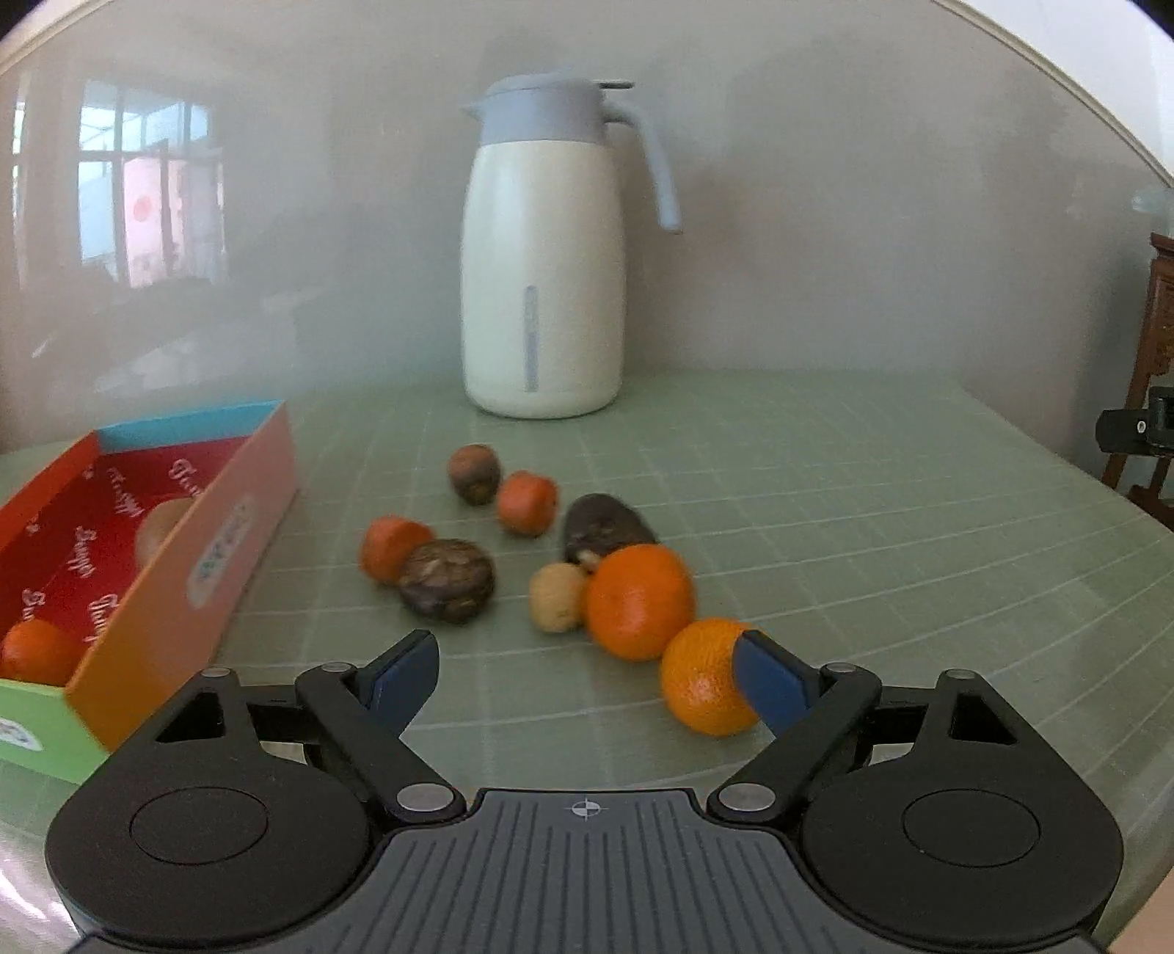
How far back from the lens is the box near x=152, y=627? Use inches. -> around 5.7 in
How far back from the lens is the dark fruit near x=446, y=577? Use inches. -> around 8.2 in
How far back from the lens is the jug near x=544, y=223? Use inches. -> around 13.3 in
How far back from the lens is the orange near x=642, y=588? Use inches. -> around 7.2 in
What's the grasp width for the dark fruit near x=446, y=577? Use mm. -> around 38 mm
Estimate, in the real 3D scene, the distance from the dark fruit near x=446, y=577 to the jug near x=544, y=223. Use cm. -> around 25.6 cm
